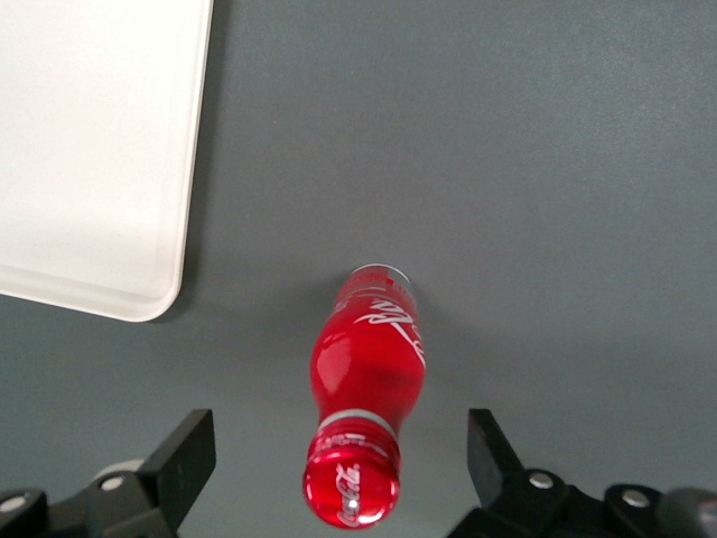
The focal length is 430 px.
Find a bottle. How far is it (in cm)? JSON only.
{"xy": [366, 358], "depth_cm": 17.2}
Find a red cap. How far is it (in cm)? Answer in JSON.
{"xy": [354, 458], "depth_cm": 12.3}
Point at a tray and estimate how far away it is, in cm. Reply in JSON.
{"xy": [103, 77], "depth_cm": 27.6}
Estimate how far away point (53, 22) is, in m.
0.27
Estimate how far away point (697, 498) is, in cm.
11.5
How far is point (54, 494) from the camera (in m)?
0.35
